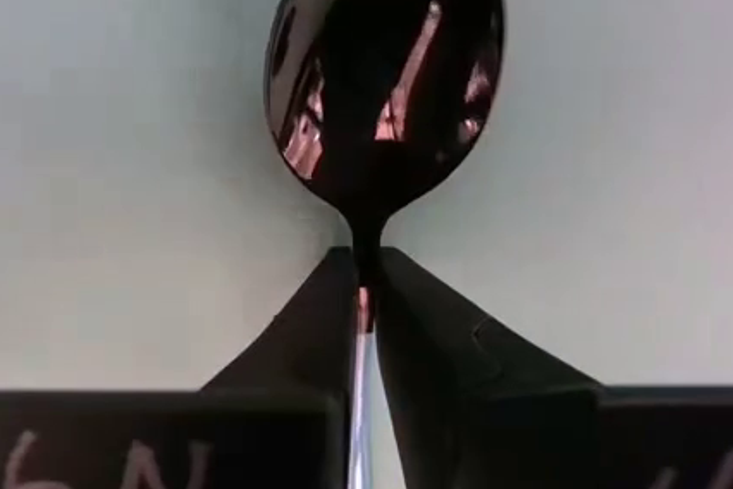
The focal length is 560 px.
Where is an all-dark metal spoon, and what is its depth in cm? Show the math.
Location: (388, 31)
Opposite edges: (268, 44), (465, 155)
Span in the image = √((465 - 268)² + (155 - 44)²) = 226 px
Physical span ≈ 3.9 cm
Depth = focal length · physical span / span in the image = 560 · 3.9 / 226 = 9.7 cm
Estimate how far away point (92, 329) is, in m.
0.127
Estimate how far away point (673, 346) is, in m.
0.124
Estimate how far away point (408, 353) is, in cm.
7.8
